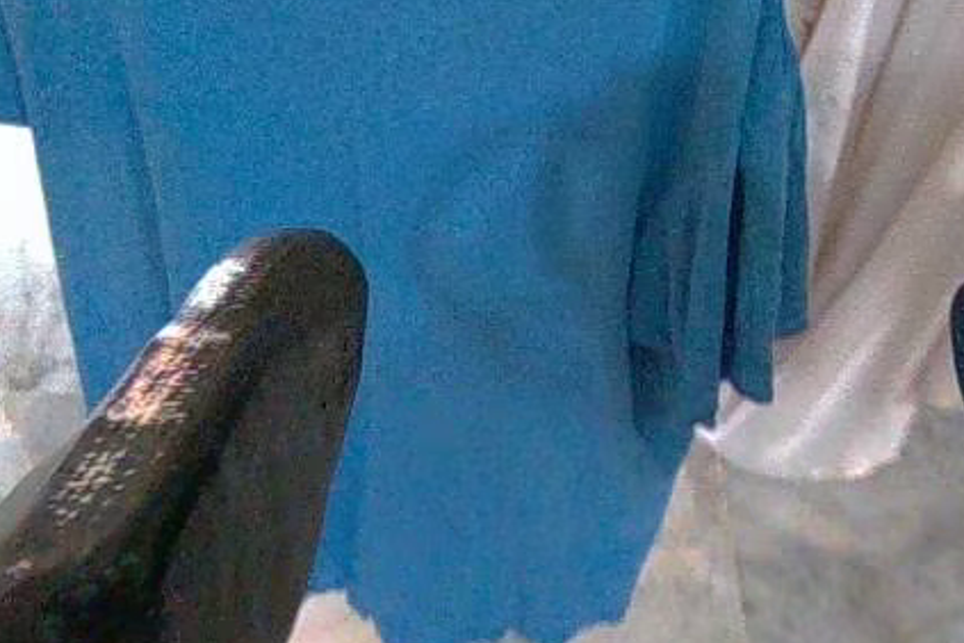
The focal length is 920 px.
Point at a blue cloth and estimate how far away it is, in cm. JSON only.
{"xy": [445, 21], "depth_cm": 35.0}
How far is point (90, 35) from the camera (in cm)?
36.6
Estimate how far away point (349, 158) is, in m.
0.38
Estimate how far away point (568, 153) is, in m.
0.39
